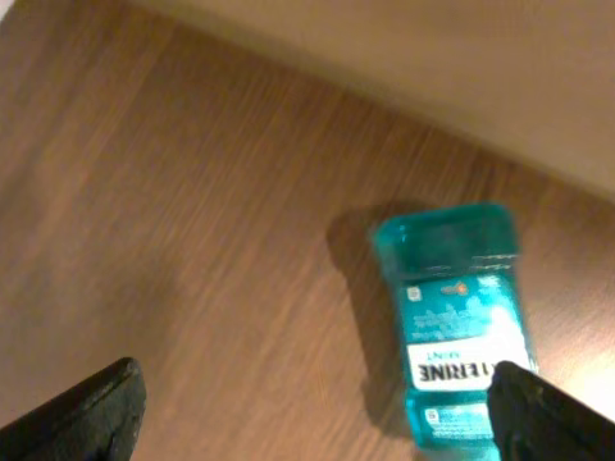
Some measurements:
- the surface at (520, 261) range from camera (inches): 10
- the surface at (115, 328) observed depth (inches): 11
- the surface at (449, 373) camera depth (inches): 8
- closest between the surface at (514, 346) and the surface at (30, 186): surface at (514, 346)
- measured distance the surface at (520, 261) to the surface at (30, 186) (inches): 14
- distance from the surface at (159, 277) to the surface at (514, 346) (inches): 9
